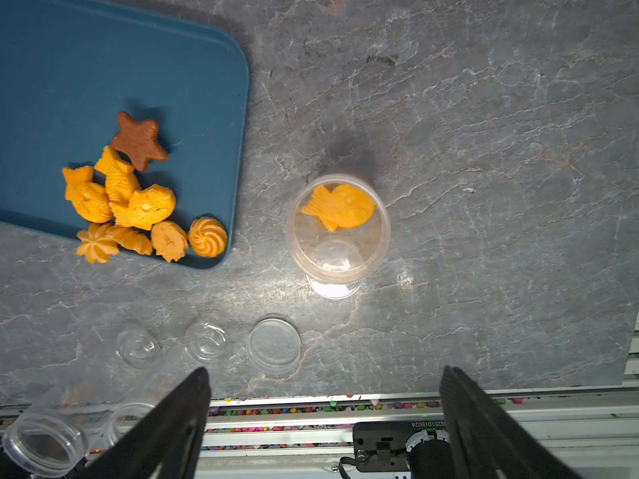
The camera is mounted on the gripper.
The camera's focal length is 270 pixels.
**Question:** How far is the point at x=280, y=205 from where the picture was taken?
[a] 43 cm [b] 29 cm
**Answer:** b

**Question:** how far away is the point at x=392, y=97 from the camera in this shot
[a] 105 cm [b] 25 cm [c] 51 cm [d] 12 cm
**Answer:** b

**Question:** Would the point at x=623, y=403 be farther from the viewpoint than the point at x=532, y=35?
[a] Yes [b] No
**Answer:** a

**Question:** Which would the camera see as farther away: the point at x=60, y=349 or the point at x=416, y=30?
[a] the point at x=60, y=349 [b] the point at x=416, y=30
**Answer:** a

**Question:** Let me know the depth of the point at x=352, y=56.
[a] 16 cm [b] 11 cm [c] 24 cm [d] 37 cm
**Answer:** c

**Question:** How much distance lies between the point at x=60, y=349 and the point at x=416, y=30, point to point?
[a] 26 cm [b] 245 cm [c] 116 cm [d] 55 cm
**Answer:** d

